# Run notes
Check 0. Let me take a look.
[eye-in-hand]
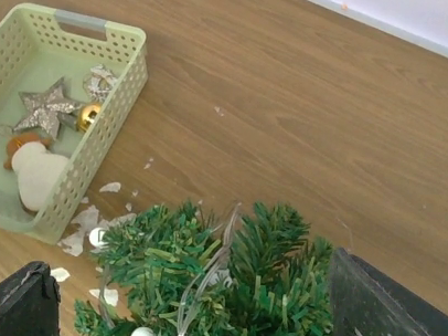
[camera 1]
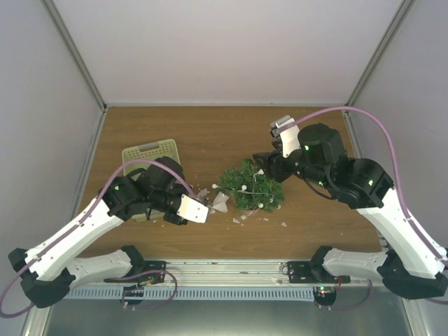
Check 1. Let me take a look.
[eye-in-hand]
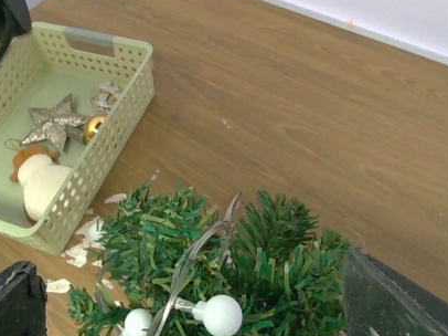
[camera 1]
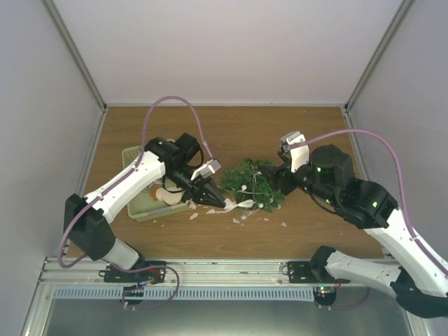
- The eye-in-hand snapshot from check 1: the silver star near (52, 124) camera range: 22.5 in
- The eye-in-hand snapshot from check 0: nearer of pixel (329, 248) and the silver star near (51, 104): pixel (329, 248)
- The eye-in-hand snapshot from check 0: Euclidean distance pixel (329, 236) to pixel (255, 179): 4.2 in
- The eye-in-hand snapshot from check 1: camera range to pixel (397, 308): 3.0 in
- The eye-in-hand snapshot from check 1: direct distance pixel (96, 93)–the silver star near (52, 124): 3.2 in
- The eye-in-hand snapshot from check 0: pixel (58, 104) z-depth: 22.6 in
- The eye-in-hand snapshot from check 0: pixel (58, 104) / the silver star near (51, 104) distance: 0.4 in
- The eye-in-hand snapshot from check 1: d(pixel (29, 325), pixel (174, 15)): 27.6 in
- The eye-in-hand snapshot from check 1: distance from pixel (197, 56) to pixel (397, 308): 24.5 in
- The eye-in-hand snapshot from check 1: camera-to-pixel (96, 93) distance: 24.2 in
